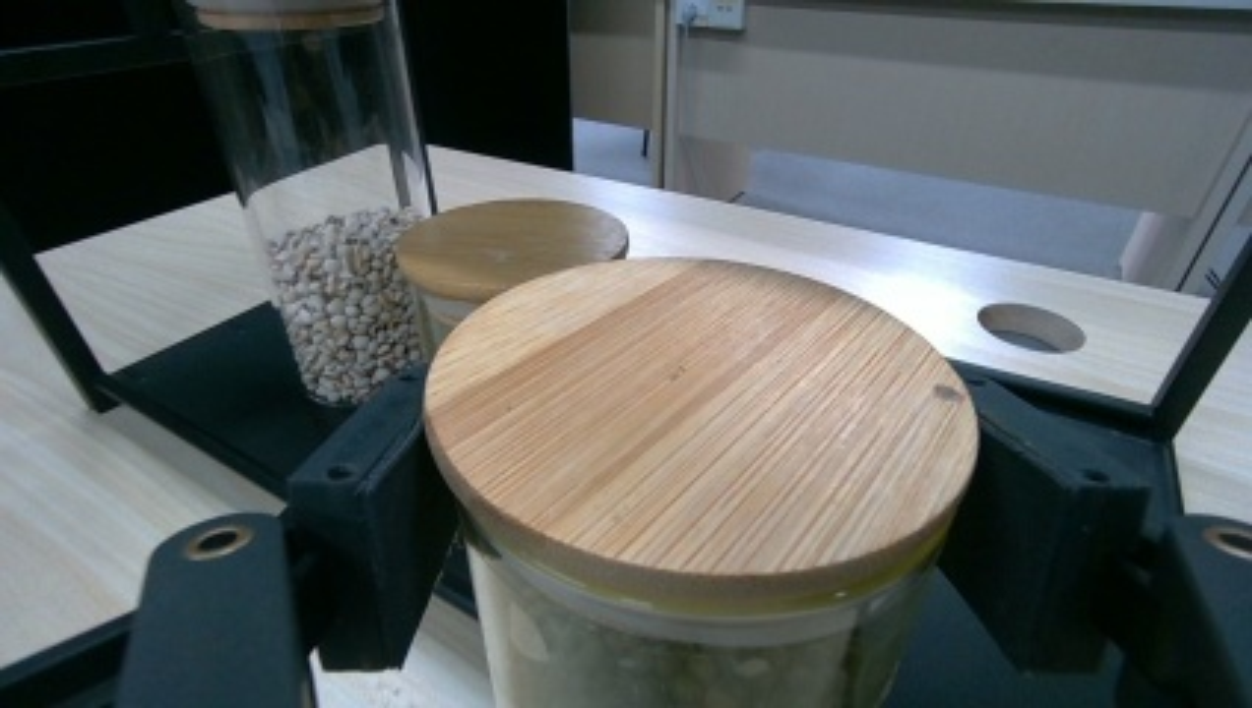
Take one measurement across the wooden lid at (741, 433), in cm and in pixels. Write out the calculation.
Real span ≈ 6.3 cm
Edge pixels: (429, 433), (975, 433)
Span in pixels = 975 - 429 = 546 px
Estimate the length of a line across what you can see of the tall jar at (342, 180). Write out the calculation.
Real span ≈ 6.8 cm
Edge pixels: (244, 209), (423, 158)
Span in pixels = sqrt((423 - 244)^2 + (209 - 158)^2) = 186 px
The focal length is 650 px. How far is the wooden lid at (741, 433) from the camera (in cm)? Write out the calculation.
Depth = focal length * real span / span in pixels = 650 * 6.3 / 546 = 7.5 cm
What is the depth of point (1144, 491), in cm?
6.7
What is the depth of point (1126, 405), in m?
0.272
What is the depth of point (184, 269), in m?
0.427
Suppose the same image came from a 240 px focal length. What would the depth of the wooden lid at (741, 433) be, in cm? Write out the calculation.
Depth = focal length * real span / span in pixels = 240 * 6.3 / 546 = 2.8 cm
